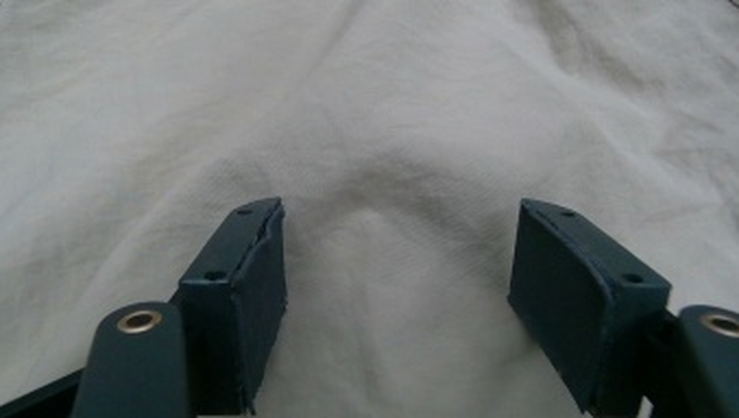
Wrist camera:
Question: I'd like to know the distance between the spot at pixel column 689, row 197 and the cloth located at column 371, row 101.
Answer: around 9.6 cm

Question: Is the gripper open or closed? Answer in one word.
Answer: Open

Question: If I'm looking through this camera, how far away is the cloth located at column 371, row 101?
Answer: around 14.8 cm

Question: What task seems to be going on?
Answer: The gripper seems to be handling or about to grasp the pale, wrinkled cloth, though the exact task isn't clear.

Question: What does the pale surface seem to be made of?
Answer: It seems to be made of woven fabric.

